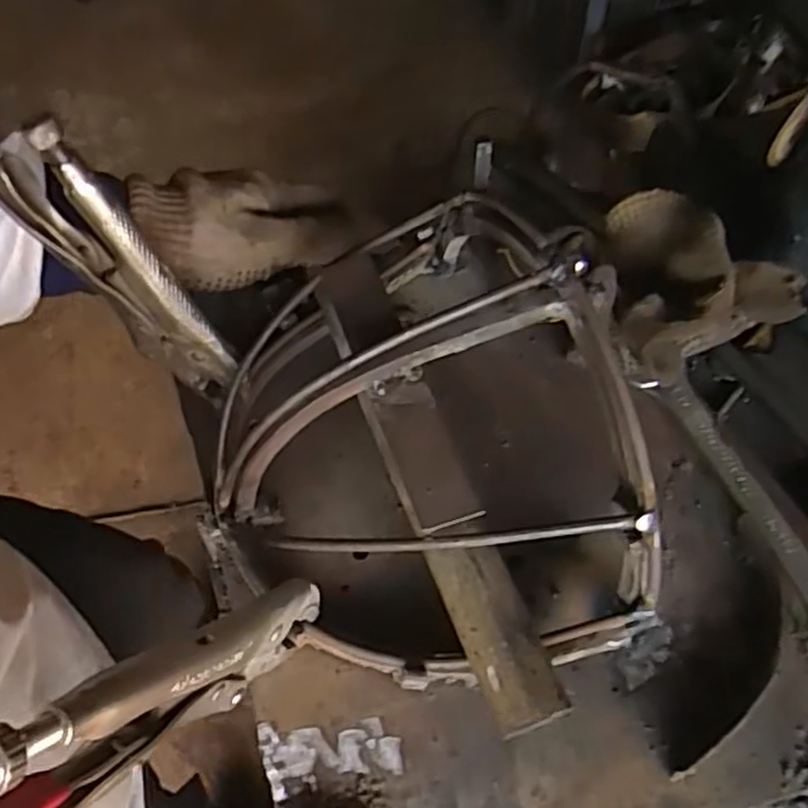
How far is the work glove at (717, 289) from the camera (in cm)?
43.5
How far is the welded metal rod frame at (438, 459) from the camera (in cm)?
33.3
